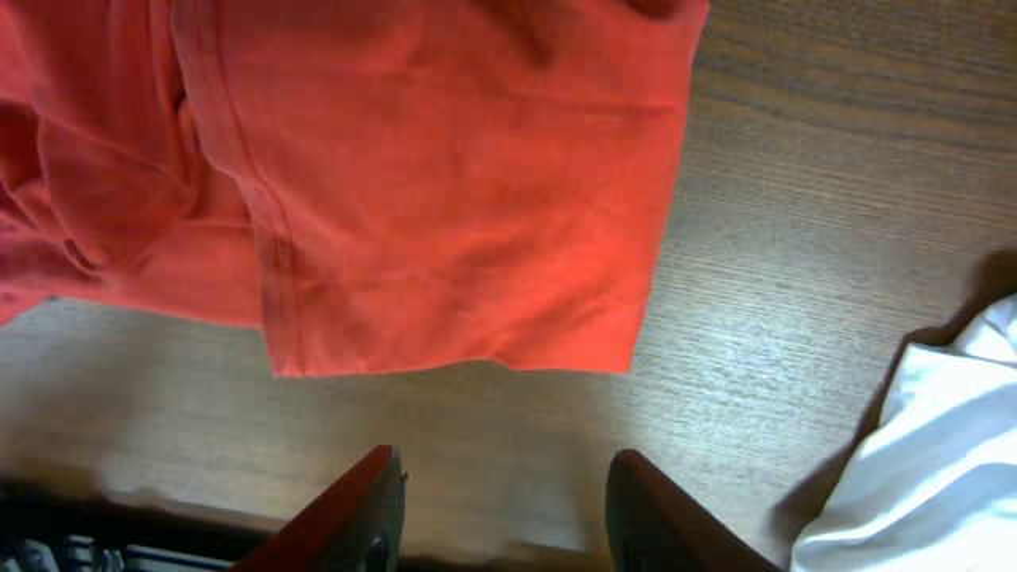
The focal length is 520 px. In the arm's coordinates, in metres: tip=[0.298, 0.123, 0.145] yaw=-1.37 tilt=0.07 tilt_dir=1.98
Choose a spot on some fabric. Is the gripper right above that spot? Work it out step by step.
Fabric: at (919, 514)
Where the gripper would land: (529, 232)
Error right in the image ≈ 0.205 m
Error up in the image ≈ -0.148 m
Image right, in the arm's axes = (cos(yaw), sin(yaw)) = (cos(-1.37), sin(-1.37)) = (0.199, -0.980)
Image up, in the arm's axes = (-sin(yaw), cos(yaw)) = (0.980, 0.199)
Move = error right × image right + error up × image up = 0.205 × (0.199, -0.980) + (-0.148) × (0.980, 0.199) = (-0.104, -0.230) m
Target = tip + move = (0.298, 0.123) + (-0.104, -0.230) = (0.194, -0.107) m
Length of the move = √((-0.104)² + (-0.230)²) = 0.252 m
Lined up (within 0.02 m)? 0.252 ≥ 0.02, so no
